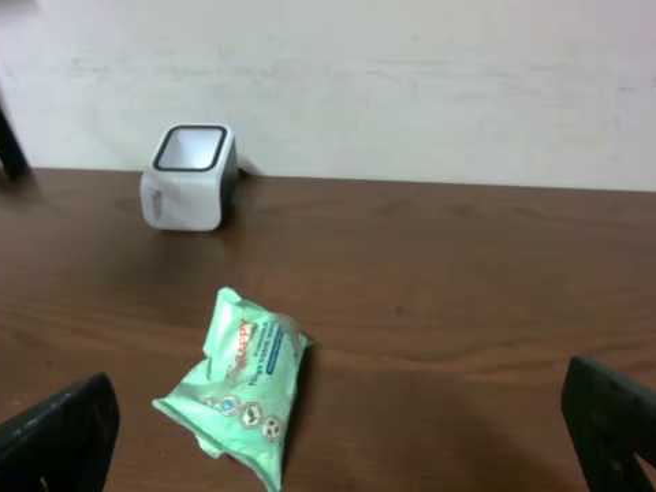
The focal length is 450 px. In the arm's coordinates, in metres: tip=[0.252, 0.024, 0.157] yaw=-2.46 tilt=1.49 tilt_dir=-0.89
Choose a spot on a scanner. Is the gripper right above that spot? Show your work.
Scanner: pixel (187, 178)
Spot straight below the gripper: below the image
Gap right in the image ≈ -0.151 m
Gap up in the image ≈ 0.367 m
Image right, in the arm's axes = (cos(yaw), sin(yaw)) = (cos(-2.46), sin(-2.46)) = (-0.777, -0.630)
Image up, in the arm's axes = (-sin(yaw), cos(yaw)) = (0.630, -0.777)
Move = gap right × image right + gap up × image up = -0.151 × (-0.777, -0.630) + 0.367 × (0.630, -0.777) = (0.349, -0.190) m
Target = tip + move = (0.252, 0.024) + (0.349, -0.190) = (0.601, -0.166) m
Distance to move = √(0.349² + (-0.190)²) = 0.397 m
Lined up (within 0.02 m)? 0.397 ≥ 0.02, so no
